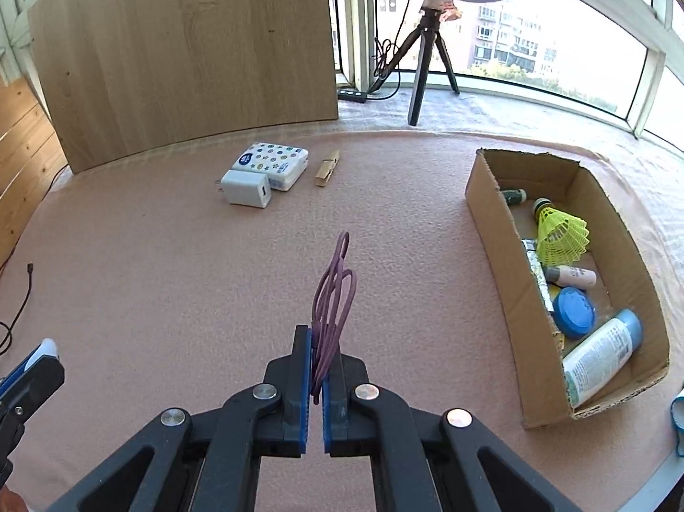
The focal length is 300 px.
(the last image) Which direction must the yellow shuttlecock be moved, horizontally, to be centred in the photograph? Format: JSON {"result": "left"}
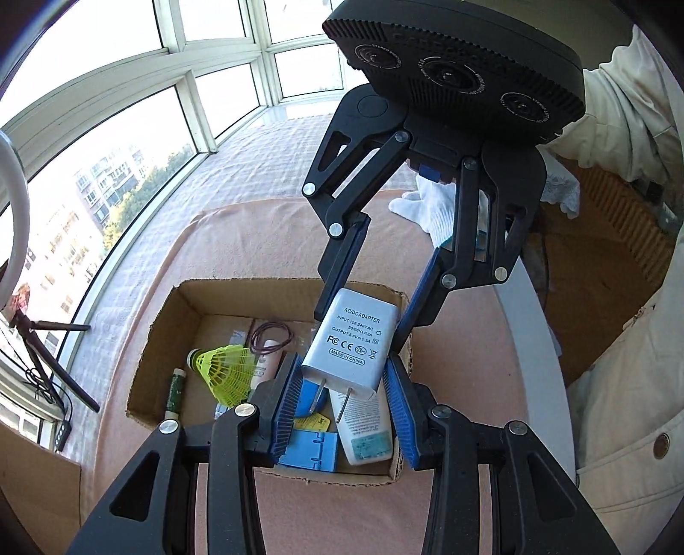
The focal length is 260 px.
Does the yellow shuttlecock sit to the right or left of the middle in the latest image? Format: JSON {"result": "left"}
